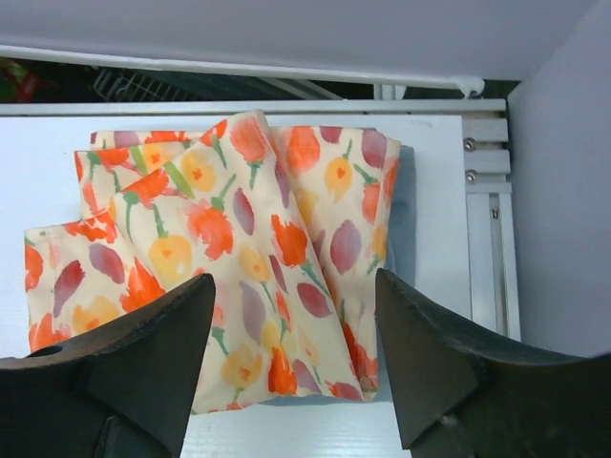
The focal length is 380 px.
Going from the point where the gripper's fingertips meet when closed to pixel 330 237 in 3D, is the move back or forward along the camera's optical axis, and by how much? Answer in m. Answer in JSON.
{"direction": "forward", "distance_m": 0.086}

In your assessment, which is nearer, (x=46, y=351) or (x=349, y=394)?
(x=46, y=351)

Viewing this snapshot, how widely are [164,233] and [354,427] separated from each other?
20.3 centimetres

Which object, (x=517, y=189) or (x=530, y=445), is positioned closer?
(x=530, y=445)

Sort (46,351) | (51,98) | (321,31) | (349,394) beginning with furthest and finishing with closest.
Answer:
1. (51,98)
2. (321,31)
3. (349,394)
4. (46,351)

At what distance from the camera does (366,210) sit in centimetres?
23.4

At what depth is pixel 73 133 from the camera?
1.136ft

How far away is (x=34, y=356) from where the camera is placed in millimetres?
72

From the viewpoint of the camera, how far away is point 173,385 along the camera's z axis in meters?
0.10

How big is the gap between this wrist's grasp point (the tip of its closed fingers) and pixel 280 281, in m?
0.09

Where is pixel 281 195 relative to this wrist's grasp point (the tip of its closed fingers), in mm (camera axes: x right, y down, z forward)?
(-11, -41, 79)

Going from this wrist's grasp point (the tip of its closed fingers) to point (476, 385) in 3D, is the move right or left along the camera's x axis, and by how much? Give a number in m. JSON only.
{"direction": "right", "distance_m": 0.032}

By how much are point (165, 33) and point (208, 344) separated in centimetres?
26.1

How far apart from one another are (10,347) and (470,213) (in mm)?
407

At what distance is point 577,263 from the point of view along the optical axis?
10.34 inches

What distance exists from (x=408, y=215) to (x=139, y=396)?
0.825 feet

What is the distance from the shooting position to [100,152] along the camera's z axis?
258 mm

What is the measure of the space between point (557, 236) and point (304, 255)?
201mm

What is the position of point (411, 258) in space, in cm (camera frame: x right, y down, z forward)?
(8.3, 2.1, 30.1)

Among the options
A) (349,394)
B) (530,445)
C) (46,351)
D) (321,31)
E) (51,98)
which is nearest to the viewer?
(530,445)

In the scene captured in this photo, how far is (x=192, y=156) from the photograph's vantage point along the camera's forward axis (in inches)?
9.32

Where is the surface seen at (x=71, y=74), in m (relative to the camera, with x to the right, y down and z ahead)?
(-0.704, -0.467, 1.111)

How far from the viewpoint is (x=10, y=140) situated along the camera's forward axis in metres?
0.35

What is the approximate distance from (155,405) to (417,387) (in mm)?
65

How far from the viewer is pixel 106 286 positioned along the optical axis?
0.26 metres

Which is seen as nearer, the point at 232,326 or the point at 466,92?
the point at 232,326

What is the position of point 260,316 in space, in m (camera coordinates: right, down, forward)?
(-0.031, 0.055, 0.248)
